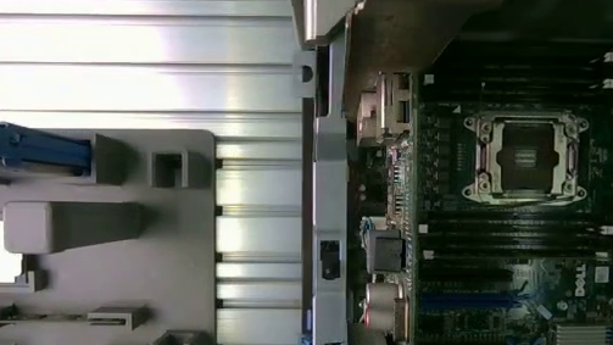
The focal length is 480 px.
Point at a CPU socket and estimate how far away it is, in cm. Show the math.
Location: (528, 152)
Edges: (475, 159), (579, 159)
Span in the image = 579 - 475 = 104 px
Actual span ~ 8.4 cm
Depth = focal length * actual span / span in the image = 480 * 8.4 / 104 = 38.8 cm
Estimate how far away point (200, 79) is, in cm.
39.8
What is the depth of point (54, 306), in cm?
40.0
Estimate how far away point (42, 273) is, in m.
0.396
